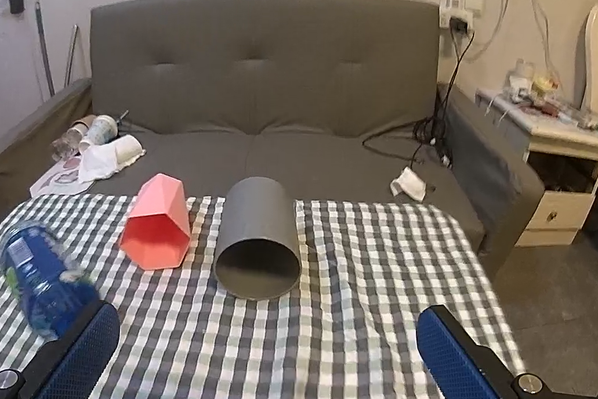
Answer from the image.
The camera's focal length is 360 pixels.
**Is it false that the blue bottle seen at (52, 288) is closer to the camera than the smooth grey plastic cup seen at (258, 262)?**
no

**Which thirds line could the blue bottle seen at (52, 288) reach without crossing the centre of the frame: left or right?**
left

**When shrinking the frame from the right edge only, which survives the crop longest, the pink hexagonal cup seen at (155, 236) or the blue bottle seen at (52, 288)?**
the blue bottle

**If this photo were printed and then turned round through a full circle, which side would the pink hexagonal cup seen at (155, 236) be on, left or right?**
left

